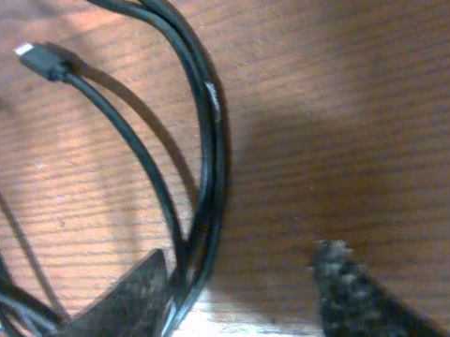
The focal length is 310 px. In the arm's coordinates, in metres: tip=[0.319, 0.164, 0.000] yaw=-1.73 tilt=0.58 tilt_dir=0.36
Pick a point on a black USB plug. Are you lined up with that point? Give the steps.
Black USB plug: pixel (40, 59)
Where the gripper would land: (243, 270)
Gap right in the image ≈ -0.085 m
Gap up in the image ≈ 0.082 m
Image right, in the arm's axes = (cos(yaw), sin(yaw)) = (cos(-1.73), sin(-1.73)) = (-0.159, -0.987)
Image up, in the arm's axes = (-sin(yaw), cos(yaw)) = (0.987, -0.159)
Move = gap right × image right + gap up × image up = -0.085 × (-0.159, -0.987) + 0.082 × (0.987, -0.159) = (0.094, 0.071) m
New position = tip + move = (0.319, 0.164) + (0.094, 0.071) = (0.413, 0.235) m
Distance to move = √(0.094² + 0.071²) = 0.118 m
Lined up (within 0.02 m)? 0.118 ≥ 0.02, so no
